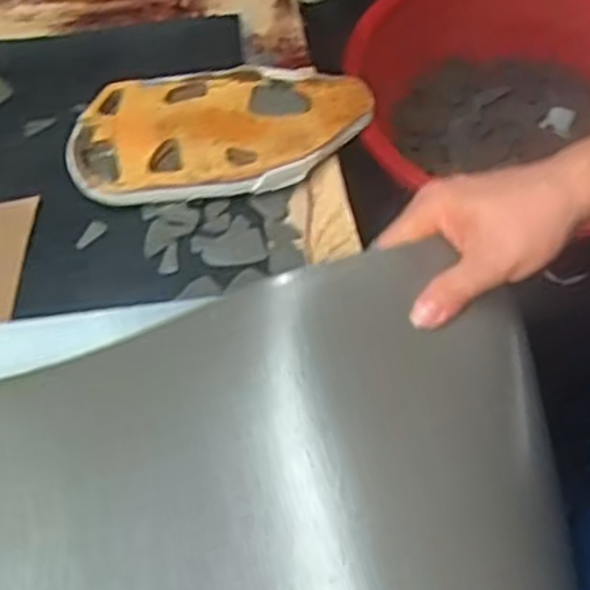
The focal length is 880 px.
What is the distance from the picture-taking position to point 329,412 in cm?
45.9

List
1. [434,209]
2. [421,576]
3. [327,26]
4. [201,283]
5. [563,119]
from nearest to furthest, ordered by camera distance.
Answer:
1. [421,576]
2. [434,209]
3. [201,283]
4. [563,119]
5. [327,26]

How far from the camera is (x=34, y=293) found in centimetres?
58.7

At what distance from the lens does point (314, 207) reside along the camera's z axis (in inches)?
24.22

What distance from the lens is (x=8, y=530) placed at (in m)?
0.458

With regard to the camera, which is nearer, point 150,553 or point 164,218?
point 150,553

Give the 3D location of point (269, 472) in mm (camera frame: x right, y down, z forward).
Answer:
(-14, 88, 447)

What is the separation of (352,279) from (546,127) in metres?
0.621

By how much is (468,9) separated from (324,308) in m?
0.677

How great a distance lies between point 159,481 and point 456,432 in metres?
0.155

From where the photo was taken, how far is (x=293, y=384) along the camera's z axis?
0.463m

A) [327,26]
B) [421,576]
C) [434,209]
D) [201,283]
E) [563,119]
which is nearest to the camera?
[421,576]

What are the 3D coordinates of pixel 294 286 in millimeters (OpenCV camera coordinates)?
(-1, -5, 482)

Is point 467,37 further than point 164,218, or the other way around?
point 467,37

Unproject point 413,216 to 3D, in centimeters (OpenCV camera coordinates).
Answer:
(6.4, -4.3, 48.6)

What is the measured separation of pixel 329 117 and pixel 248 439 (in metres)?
0.260

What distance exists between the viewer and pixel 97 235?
0.603 metres

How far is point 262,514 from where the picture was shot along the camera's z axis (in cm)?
44.1

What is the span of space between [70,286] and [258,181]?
149mm

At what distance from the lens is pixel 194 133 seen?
61.5cm

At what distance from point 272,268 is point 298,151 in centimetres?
8.4

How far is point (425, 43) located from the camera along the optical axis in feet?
3.402

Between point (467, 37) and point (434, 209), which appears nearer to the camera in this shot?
point (434, 209)
